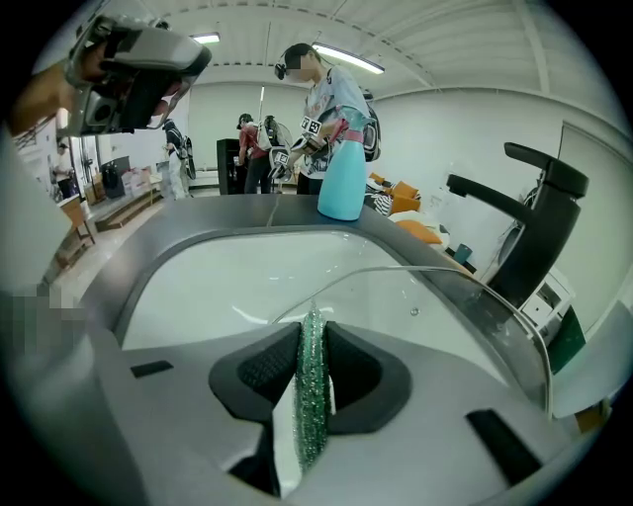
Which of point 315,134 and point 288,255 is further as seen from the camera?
point 315,134

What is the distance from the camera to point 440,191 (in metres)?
1.78

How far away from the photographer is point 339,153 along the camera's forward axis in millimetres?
216

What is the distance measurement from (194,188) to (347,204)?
173.28 inches

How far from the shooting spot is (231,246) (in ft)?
0.57

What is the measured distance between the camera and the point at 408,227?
5.764 ft

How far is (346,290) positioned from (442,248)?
205.4cm

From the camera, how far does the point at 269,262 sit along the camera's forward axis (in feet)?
0.55

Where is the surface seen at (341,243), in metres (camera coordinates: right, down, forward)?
(0.036, -0.009, 0.220)

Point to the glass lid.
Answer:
[424,295]

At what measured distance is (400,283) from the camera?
0.533ft

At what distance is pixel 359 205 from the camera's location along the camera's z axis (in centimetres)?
24.6

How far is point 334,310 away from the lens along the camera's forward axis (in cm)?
13.5

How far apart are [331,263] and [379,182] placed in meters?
3.66

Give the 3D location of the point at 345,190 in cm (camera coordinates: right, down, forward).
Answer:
(4.6, -9.6, 22.7)

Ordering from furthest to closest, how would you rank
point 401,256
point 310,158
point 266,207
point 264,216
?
point 310,158 → point 266,207 → point 264,216 → point 401,256

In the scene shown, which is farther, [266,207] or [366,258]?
[266,207]

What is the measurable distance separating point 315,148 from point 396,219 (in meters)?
1.79
